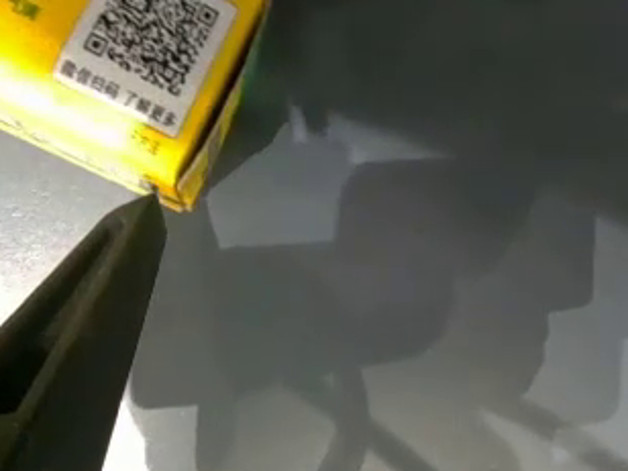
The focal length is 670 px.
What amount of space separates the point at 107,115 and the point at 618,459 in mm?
150

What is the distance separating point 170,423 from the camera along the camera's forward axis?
150 mm

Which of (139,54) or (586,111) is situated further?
(586,111)

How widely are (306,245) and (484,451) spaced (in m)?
0.068

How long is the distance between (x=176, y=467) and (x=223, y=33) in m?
0.098

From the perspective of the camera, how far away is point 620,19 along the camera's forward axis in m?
0.163

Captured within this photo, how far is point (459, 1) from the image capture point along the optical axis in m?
0.158

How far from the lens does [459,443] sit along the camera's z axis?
0.161 m

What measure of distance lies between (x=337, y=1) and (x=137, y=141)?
7.4 cm

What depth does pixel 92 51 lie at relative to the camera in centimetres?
10.0

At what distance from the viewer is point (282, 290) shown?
15.4cm

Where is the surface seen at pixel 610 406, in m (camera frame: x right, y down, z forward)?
(0.078, 0.045, 0.166)

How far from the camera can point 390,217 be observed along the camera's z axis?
0.515 ft

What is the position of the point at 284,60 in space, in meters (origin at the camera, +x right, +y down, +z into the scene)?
(-0.006, -0.040, 0.153)

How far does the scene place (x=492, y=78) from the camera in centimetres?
16.0

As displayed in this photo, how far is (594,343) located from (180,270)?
0.105m

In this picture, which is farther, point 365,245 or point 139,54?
point 365,245

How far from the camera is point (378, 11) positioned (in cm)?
15.5

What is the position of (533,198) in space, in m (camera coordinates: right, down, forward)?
(0.055, -0.009, 0.162)

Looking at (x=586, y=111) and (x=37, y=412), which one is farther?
(x=586, y=111)

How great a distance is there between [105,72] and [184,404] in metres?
0.080
